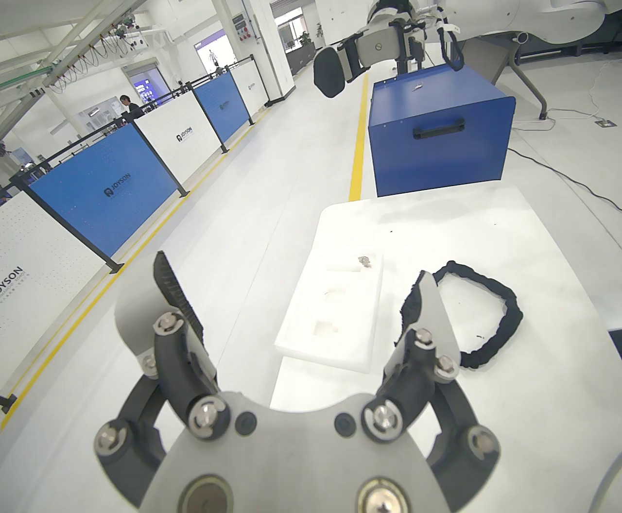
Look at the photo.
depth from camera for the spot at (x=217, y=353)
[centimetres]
Roughly 132.3 cm.
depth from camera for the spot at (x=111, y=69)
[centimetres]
Roughly 480.4 cm.
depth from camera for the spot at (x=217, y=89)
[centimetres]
Roughly 412.7 cm.
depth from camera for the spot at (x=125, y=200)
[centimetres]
Roughly 281.4 cm.
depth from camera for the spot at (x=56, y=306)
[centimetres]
Roughly 220.6 cm.
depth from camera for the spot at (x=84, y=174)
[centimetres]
Roughly 243.9 cm.
